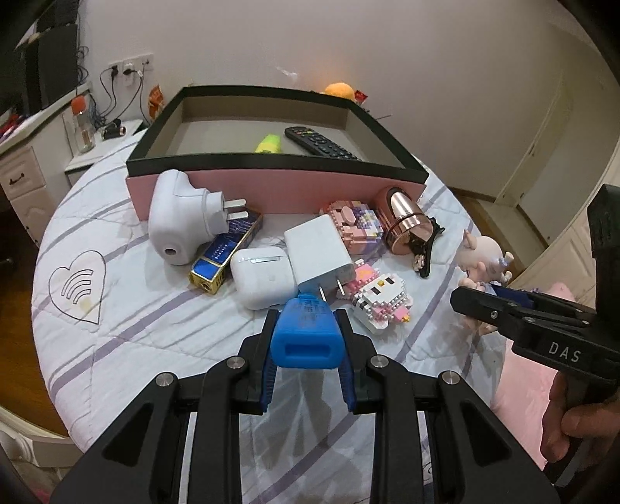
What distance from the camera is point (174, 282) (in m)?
0.147

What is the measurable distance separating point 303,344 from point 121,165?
0.951 feet

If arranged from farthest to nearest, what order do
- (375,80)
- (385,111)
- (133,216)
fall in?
(385,111), (375,80), (133,216)

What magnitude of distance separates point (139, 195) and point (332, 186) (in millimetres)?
165

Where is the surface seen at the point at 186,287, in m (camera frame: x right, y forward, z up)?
(-0.080, 0.148, -0.022)

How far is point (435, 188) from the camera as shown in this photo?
32.0 centimetres

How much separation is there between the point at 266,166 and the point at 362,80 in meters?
1.251

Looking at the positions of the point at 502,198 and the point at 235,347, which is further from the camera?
the point at 502,198

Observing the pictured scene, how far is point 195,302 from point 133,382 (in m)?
0.069

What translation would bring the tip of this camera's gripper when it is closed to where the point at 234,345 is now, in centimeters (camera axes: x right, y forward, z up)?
(-4.2, 0.3, -2.0)

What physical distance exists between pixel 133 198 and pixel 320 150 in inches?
8.35

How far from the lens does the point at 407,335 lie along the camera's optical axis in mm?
160

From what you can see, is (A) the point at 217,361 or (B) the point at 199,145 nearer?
(A) the point at 217,361

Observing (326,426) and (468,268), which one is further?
(468,268)

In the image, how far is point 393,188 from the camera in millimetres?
213

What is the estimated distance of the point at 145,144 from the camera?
16.5 cm

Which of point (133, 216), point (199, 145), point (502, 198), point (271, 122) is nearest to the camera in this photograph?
point (133, 216)

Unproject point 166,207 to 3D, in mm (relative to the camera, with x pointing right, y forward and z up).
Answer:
(-87, 131, 30)

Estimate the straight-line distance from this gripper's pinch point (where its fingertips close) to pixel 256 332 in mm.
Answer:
35

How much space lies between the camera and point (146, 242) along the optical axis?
16.0cm

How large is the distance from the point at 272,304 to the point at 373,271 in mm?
77

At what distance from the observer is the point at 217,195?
0.149m

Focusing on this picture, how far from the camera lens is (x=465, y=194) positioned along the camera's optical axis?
6.653ft

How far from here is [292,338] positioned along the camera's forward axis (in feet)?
0.250

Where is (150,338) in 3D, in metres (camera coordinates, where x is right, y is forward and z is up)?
(-0.095, 0.120, -0.051)

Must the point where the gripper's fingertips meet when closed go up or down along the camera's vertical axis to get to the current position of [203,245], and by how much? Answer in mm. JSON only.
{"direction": "up", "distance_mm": 42}

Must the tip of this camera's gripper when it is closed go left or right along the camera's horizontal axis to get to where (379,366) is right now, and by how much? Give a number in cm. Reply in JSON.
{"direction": "right", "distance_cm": 2.5}
